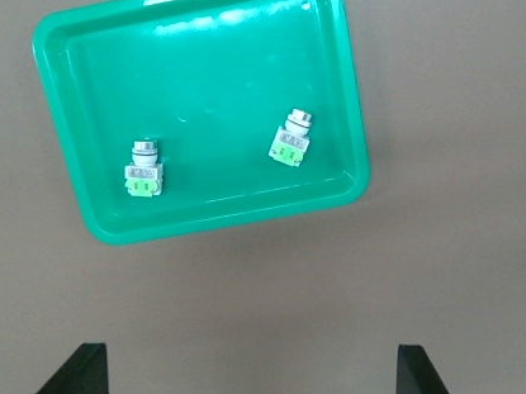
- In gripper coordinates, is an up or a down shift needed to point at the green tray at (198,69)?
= Up
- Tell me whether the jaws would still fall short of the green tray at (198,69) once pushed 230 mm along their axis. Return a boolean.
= True
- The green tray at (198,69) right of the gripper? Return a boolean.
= False
